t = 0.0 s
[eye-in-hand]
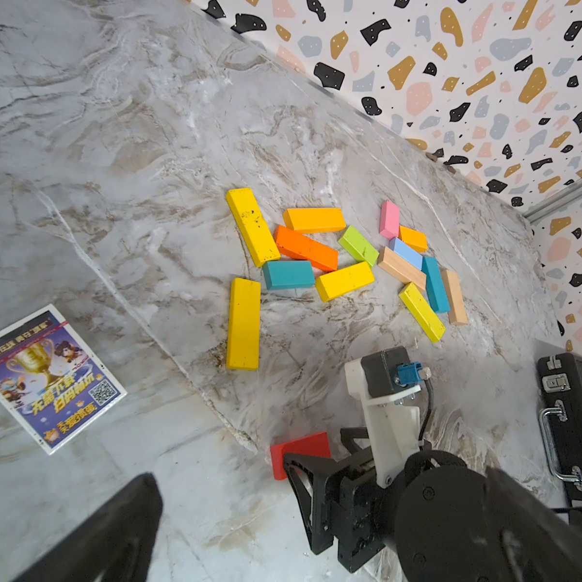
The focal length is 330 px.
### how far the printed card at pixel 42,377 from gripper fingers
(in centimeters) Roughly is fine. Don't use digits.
twenty-five centimetres

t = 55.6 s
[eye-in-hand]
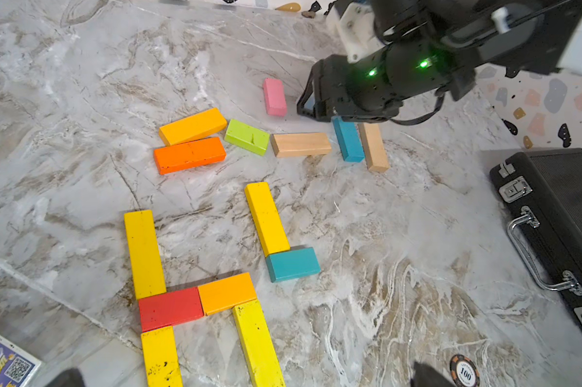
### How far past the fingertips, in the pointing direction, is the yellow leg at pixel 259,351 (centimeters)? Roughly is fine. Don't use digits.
seventeen centimetres

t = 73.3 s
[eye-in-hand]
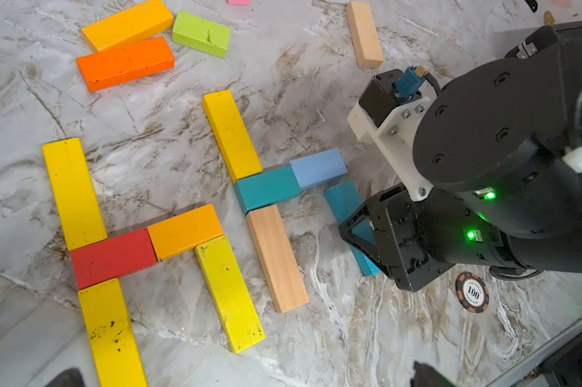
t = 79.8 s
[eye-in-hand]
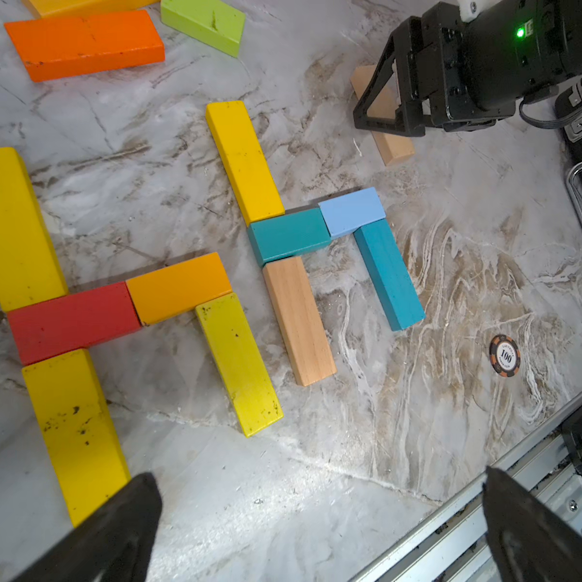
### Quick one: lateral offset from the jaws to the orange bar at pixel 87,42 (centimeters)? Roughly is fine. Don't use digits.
left: sixteen centimetres

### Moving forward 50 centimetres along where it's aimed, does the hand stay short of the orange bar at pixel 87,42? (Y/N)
N

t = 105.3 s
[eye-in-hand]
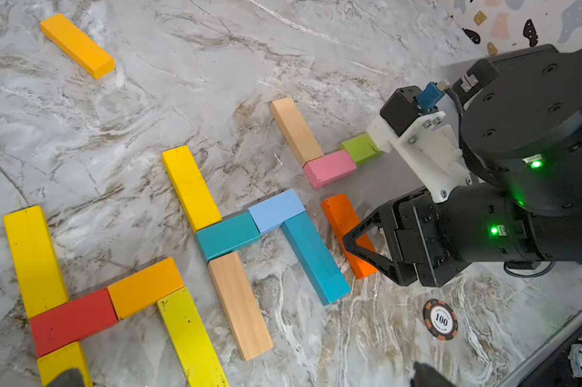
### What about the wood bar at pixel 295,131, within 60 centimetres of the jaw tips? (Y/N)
Y

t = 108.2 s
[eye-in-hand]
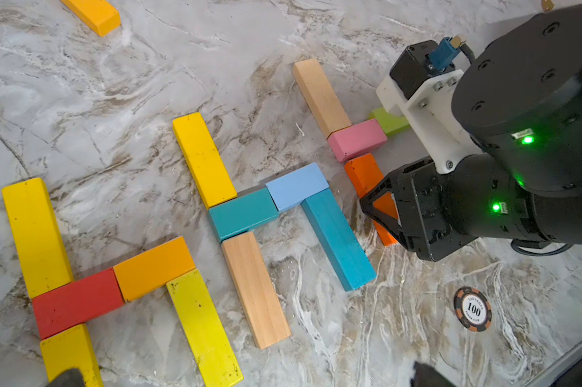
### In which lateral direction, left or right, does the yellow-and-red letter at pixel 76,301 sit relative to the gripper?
left

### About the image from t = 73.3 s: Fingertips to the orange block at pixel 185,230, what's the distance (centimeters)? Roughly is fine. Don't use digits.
twenty centimetres

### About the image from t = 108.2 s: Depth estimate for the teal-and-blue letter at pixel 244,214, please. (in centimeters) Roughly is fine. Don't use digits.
thirty centimetres

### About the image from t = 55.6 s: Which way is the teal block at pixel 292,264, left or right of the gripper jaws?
right

